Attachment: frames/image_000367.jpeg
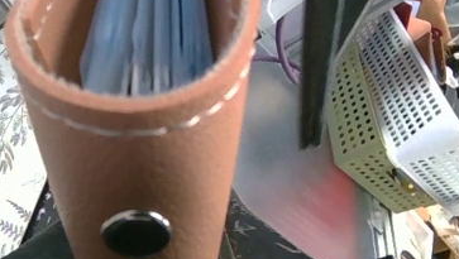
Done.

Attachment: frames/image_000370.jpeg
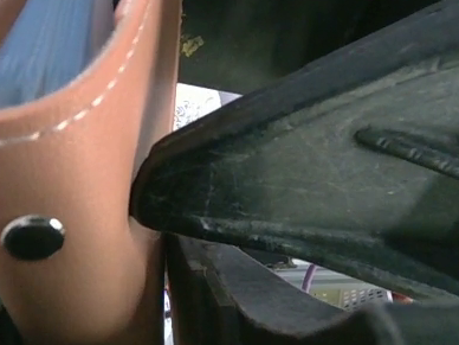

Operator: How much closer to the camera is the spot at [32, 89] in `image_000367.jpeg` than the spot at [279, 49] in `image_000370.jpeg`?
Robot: 95 millimeters.
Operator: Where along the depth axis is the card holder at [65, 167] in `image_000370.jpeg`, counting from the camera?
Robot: 49 millimeters.
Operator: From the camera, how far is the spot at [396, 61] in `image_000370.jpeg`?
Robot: 73 millimeters.
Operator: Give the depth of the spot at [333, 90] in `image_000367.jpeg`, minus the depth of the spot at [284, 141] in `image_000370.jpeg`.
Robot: 848 millimeters.
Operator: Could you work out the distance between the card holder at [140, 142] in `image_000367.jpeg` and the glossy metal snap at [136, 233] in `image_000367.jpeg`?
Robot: 13 millimeters.
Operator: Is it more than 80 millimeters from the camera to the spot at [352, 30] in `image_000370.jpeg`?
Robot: Yes.
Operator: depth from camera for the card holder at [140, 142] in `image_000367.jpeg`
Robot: 46 millimeters.
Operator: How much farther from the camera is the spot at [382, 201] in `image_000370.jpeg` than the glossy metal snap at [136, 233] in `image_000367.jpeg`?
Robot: 35 millimeters.
